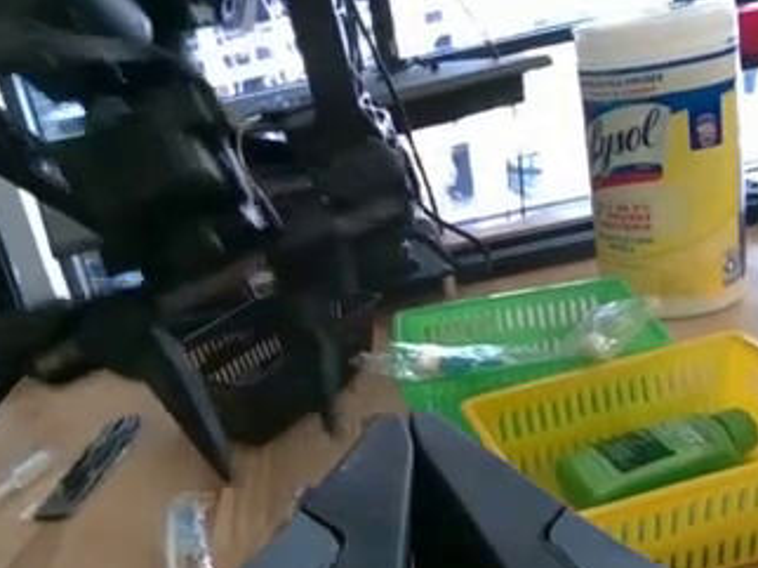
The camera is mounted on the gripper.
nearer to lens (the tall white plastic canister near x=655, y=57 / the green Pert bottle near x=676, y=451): The green Pert bottle.
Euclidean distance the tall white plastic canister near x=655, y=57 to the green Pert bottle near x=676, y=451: 0.270m.
